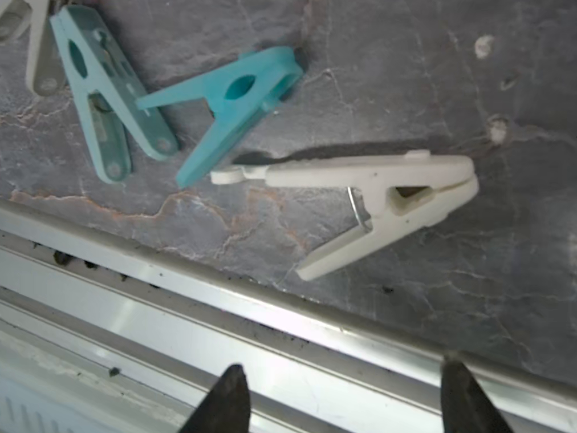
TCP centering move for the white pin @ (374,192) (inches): right 0.4 / up 1.5
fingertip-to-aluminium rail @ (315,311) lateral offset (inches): left 0.3
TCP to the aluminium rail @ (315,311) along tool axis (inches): 1.4
